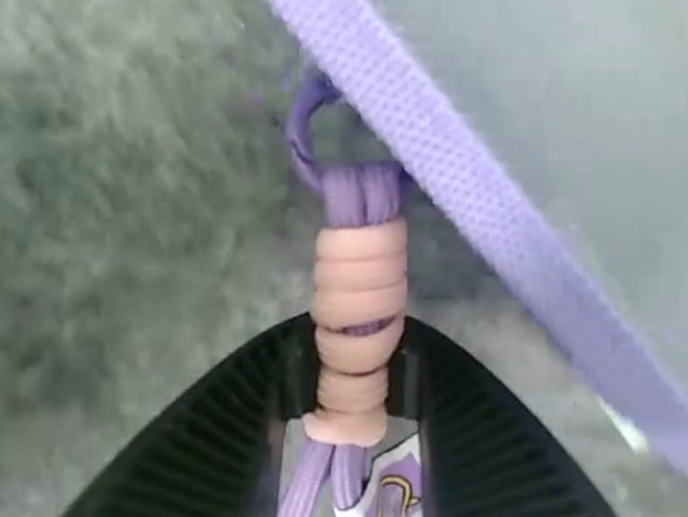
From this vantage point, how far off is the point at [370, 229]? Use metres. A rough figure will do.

0.11 metres.

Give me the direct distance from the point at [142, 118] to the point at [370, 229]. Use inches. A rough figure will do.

2 inches.

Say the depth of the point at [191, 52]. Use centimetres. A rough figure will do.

13 centimetres.

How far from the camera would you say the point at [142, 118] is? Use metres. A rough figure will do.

0.13 metres.

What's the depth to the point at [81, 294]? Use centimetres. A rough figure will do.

15 centimetres.

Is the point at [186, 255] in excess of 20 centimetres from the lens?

No.

